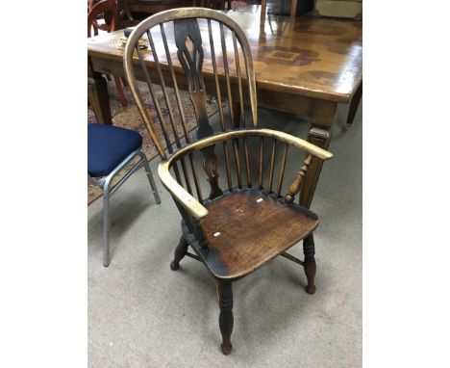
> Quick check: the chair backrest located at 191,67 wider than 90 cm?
no
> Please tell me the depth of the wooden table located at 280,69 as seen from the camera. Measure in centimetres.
121.3
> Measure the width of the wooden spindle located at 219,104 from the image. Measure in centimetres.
1.4
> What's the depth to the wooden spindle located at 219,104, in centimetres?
115.0
